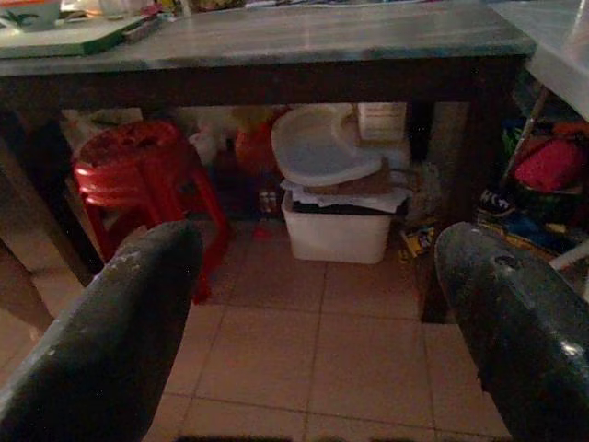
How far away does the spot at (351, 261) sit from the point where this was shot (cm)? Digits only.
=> 112.9
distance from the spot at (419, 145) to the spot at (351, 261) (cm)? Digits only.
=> 41.5
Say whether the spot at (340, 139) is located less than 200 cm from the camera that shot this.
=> Yes.
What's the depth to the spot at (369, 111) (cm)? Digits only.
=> 108.4
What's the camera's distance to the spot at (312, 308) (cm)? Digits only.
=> 102.4
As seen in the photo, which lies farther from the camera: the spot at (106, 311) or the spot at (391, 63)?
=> spot at (391, 63)
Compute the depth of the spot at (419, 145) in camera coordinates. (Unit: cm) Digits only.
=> 116.6
